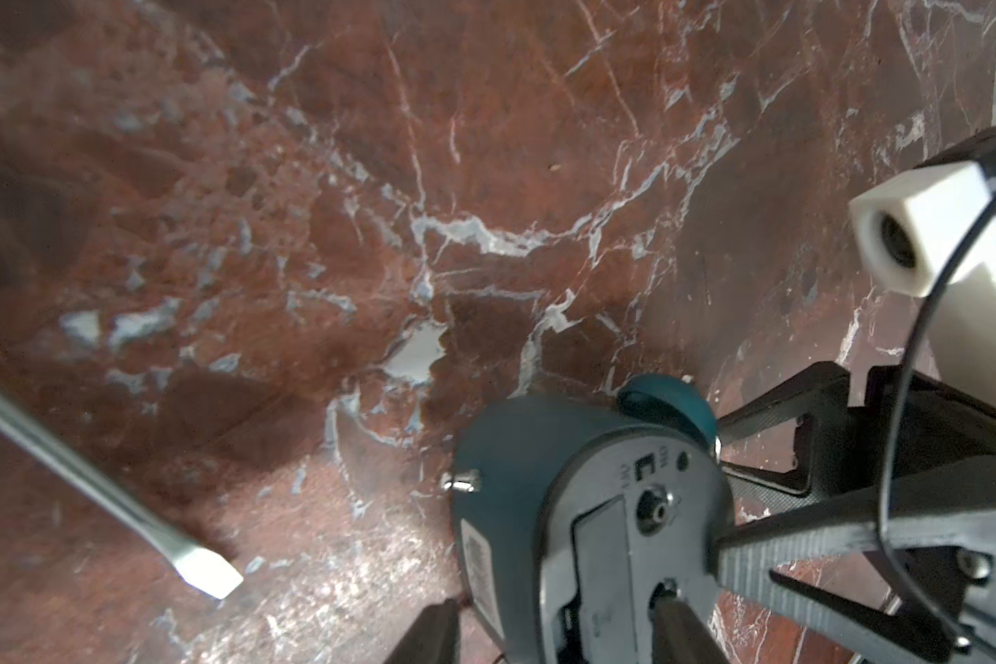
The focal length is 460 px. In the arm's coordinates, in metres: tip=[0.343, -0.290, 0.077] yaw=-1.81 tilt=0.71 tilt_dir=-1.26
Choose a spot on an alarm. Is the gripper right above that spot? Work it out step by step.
Alarm: at (513, 469)
Going straight down, the gripper lands at: (497, 572)
Error right in the image ≈ 0.010 m
Error up in the image ≈ 0.020 m
Image right, in the arm's axes = (cos(yaw), sin(yaw)) = (cos(-1.81), sin(-1.81)) = (-0.237, -0.972)
Image up, in the arm's axes = (-sin(yaw), cos(yaw)) = (0.972, -0.237)
Move = error right × image right + error up × image up = 0.010 × (-0.237, -0.972) + 0.020 × (0.972, -0.237) = (0.017, -0.014) m
Goal = tip + move = (0.343, -0.290) + (0.017, -0.014) = (0.360, -0.304) m
Length of the move = √(0.017² + (-0.014)²) = 0.022 m
Lined up (within 0.02 m)? 0.022 ≥ 0.02, so no
